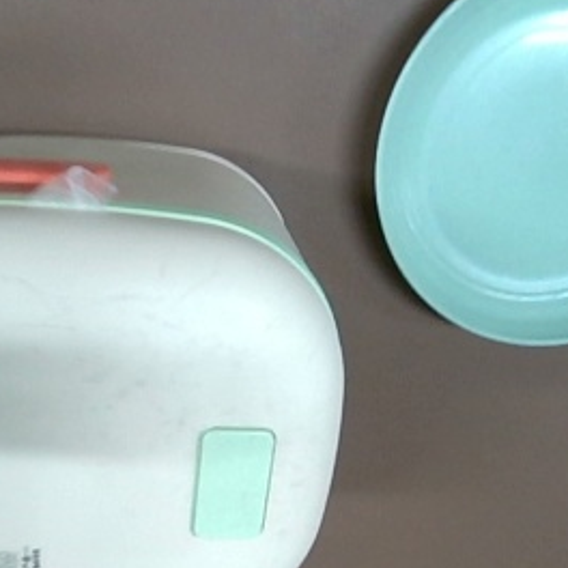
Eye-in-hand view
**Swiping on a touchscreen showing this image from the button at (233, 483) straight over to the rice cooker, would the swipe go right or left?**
Left

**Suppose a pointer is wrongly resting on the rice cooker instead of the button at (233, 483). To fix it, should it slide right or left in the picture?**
Right

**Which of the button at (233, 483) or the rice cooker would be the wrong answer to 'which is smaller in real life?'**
The rice cooker

